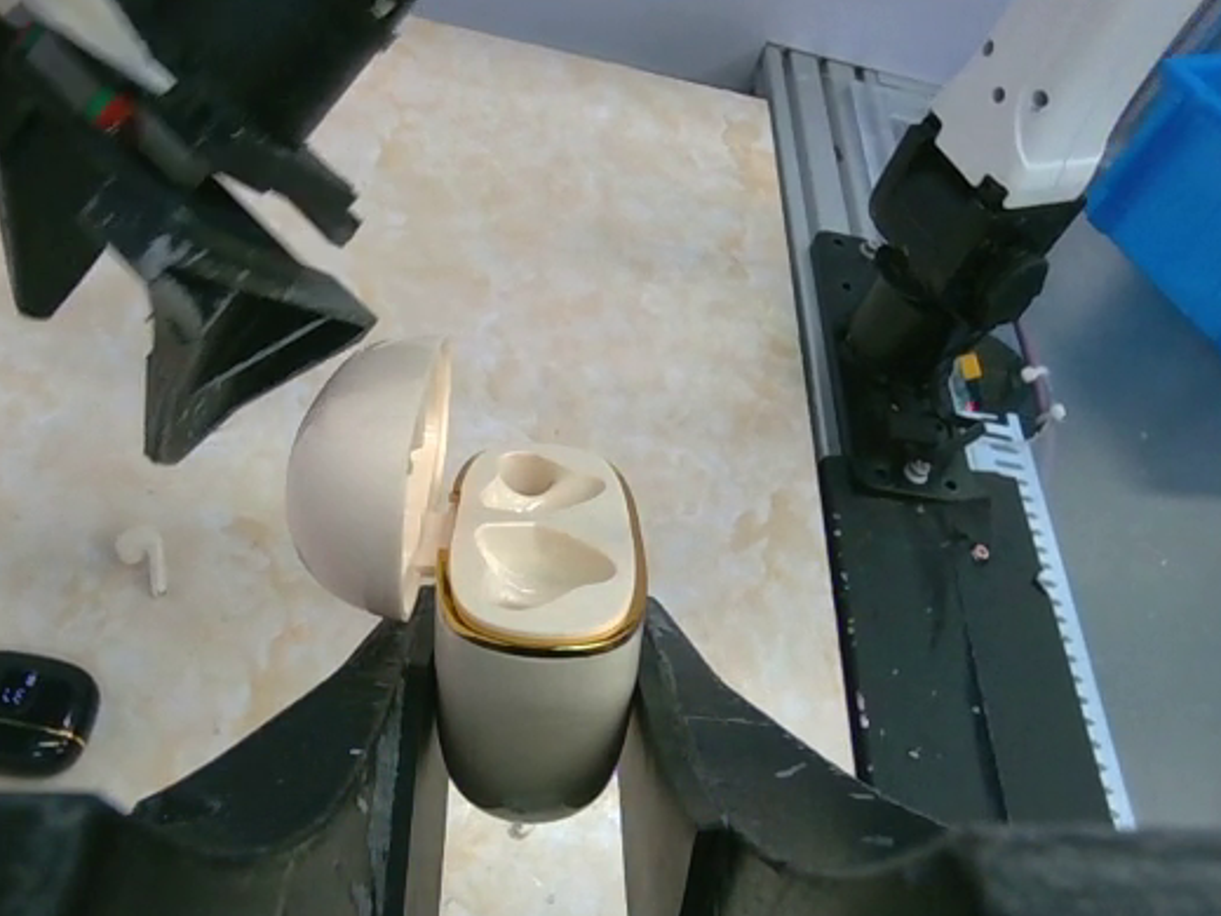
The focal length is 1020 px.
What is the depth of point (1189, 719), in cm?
49.4
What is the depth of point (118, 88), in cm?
21.7
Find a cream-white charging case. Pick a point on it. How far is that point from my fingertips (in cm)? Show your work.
Where the fingertips would meet: at (530, 623), depth: about 14.9 cm
Cream-white charging case: at (524, 548), depth: about 11.4 cm
Forward = object depth - fingertip depth = 11.4 - 14.9 = -3.5 cm
Right of the fingertips: about -0.1 cm
Down from the fingertips: about -1.3 cm
Straight-line distance = sqrt(forward^2 + right^2 + down^2) = sqrt((-3.5)^2 + (-0.1)^2 + (-1.3)^2) = 3.7 cm
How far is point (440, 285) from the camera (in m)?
0.56
